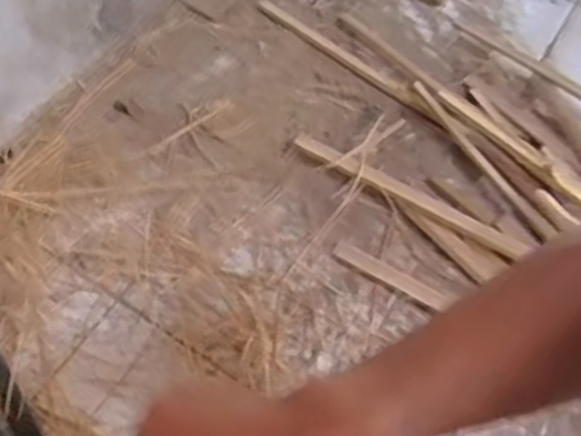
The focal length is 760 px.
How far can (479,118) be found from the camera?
1.10 metres

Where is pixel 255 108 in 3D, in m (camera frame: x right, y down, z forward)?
(-0.056, -0.173, 1.179)

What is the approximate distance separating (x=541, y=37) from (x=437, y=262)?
1.585 ft

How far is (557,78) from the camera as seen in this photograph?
3.902 ft

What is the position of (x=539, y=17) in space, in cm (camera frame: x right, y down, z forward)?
(41.2, -33.9, 130.4)

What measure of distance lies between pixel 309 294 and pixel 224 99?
345mm

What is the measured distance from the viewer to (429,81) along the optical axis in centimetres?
117.1

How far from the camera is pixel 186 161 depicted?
3.647 ft

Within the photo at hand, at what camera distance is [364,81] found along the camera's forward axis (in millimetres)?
1212

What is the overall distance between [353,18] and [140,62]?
1.208 ft

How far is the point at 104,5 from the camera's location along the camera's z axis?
1.17m

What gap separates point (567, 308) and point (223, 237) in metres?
0.66

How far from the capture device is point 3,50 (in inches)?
39.44

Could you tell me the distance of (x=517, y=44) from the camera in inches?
49.35

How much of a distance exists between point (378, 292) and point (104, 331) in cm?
35.4

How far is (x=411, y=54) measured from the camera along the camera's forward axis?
1225mm

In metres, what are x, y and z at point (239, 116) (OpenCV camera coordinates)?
(-0.079, -0.157, 1.163)
